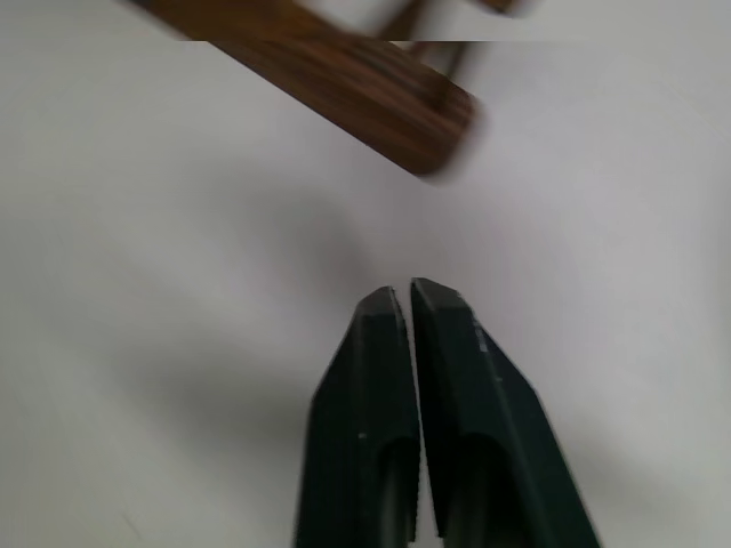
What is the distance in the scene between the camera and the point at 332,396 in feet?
0.21

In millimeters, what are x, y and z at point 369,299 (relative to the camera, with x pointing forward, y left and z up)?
(84, -2, -5)

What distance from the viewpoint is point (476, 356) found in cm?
6.7

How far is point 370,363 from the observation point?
67 mm

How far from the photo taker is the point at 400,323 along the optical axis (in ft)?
0.24

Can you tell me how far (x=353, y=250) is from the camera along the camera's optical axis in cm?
13.0

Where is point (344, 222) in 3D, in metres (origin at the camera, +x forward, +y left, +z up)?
(0.131, 0.004, 0.015)

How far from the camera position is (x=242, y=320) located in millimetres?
119

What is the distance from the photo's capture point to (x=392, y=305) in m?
0.08

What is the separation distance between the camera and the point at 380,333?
0.234 feet

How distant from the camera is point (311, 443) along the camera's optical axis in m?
0.06
